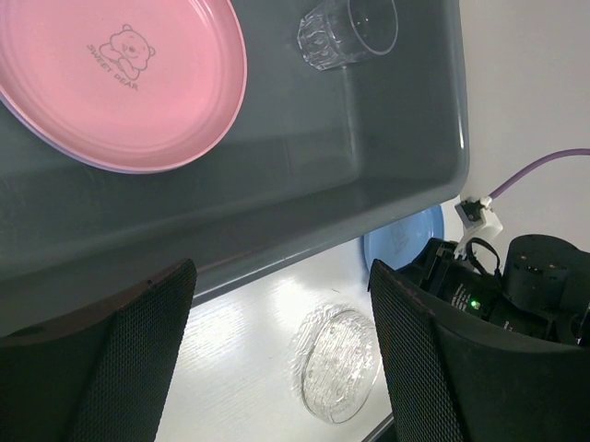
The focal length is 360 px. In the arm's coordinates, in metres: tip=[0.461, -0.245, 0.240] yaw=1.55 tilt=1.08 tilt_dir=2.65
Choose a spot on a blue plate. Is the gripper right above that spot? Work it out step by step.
Blue plate: pixel (396, 243)
Going straight down, the gripper lands at: (145, 248)
Offset right in the image ≈ 0.394 m
Offset up in the image ≈ -0.001 m
Image right, in the arm's axes = (cos(yaw), sin(yaw)) = (cos(1.55), sin(1.55)) = (0.021, 1.000)
Image up, in the arm's axes = (-sin(yaw), cos(yaw)) = (-1.000, 0.021)
Move = offset right × image right + offset up × image up = 0.394 × (0.021, 1.000) + (-0.001) × (-1.000, 0.021) = (0.009, 0.394) m
Goal = tip + move = (0.461, -0.245) + (0.009, 0.394) = (0.470, 0.149) m
Length of the move = √(0.009² + 0.394²) = 0.394 m
Lined up (within 0.02 m)? 0.394 ≥ 0.02, so no
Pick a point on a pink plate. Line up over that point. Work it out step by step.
Pink plate: pixel (132, 85)
Going straight down, the gripper lands at: (145, 248)
Offset right in the image ≈ -0.007 m
Offset up in the image ≈ 0.134 m
Image right, in the arm's axes = (cos(yaw), sin(yaw)) = (cos(1.55), sin(1.55)) = (0.021, 1.000)
Image up, in the arm's axes = (-sin(yaw), cos(yaw)) = (-1.000, 0.021)
Move = offset right × image right + offset up × image up = -0.007 × (0.021, 1.000) + 0.134 × (-1.000, 0.021) = (-0.134, -0.004) m
Goal = tip + move = (0.461, -0.245) + (-0.134, -0.004) = (0.327, -0.249) m
Length of the move = √((-0.134)² + (-0.004)²) = 0.134 m
Lined up before the move (within 0.02 m)? 0.134 ≥ 0.02, so no
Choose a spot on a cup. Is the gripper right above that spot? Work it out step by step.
Cup: pixel (343, 32)
Going straight down, the gripper lands at: (145, 248)
Offset right in the image ≈ 0.190 m
Offset up in the image ≈ 0.228 m
Image right, in the arm's axes = (cos(yaw), sin(yaw)) = (cos(1.55), sin(1.55)) = (0.021, 1.000)
Image up, in the arm's axes = (-sin(yaw), cos(yaw)) = (-1.000, 0.021)
Move = offset right × image right + offset up × image up = 0.190 × (0.021, 1.000) + 0.228 × (-1.000, 0.021) = (-0.224, 0.195) m
Goal = tip + move = (0.461, -0.245) + (-0.224, 0.195) = (0.237, -0.050) m
Length of the move = √((-0.224)² + 0.195²) = 0.297 m
Lined up (within 0.02 m)? 0.297 ≥ 0.02, so no
